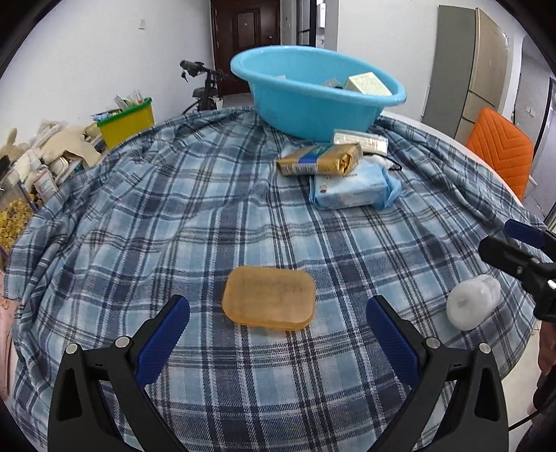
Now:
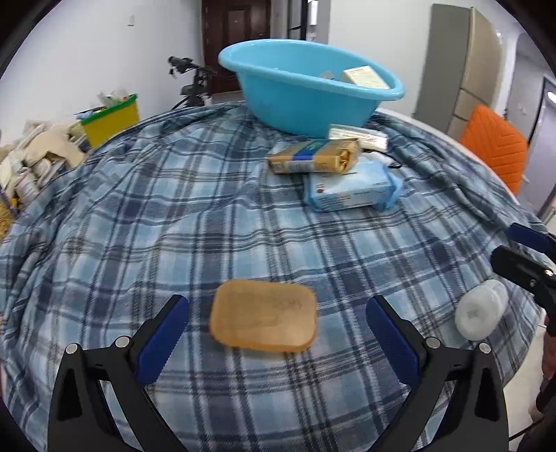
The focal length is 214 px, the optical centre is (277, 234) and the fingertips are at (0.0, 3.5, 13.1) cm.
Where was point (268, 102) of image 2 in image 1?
[276, 108]
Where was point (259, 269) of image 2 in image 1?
[266, 259]
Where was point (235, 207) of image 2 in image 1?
[247, 205]
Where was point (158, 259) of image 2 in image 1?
[176, 249]
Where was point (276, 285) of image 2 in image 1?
[282, 272]
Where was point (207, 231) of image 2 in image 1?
[221, 225]
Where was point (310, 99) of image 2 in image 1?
[315, 106]
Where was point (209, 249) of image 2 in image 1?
[222, 241]
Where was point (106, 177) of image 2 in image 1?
[126, 176]
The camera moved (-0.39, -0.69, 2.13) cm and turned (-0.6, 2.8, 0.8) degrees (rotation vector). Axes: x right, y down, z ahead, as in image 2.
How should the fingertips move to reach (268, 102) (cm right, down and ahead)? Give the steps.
In image 1: (276, 108)
Lens distortion: too large to triangulate
Depth ≈ 25.4 cm
Right of the camera ≈ -1.3 cm
Down from the camera ≈ -18.3 cm
Offset = (right, down, depth) − fingertips = (-1.3, -18.3, 25.4) − (0.0, 3.5, 13.1) = (-1.3, -21.8, 12.3) cm
Between the fingers? no
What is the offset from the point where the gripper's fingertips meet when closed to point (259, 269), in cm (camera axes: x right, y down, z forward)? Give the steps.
In image 1: (266, 259)
Lens distortion: small
Corrected for the turn = (266, 259) rotated by (0.6, -2.8, -0.8) degrees = (256, 257)
Parallax in y = 257 − 269 = -12 px
Pixels from centre = 257 − 234 = 23 px
Depth = (focal length × move down − pixels from centre × move ahead) ÷ parallax = (214 × (-0.69) − 23 × 2.13) ÷ (-12) = (-147.66 − 48.99) ÷ (-12) = -196.65 ÷ (-12) = 16.4 cm
Right of the camera = (x − centre x) × depth ÷ focal length = (259 − 277) × 16.4 ÷ 214 = -1.4 cm
Down from the camera = (y − centre y) × depth ÷ focal length = (269 − 234) × 16.4 ÷ 214 = 2.7 cm
Offset = (right, down, depth) − fingertips = (-1.4, 2.7, 16.4) − (0.0, 3.5, 13.1) = (-1.4, -0.8, 3.3) cm
Between the fingers? no
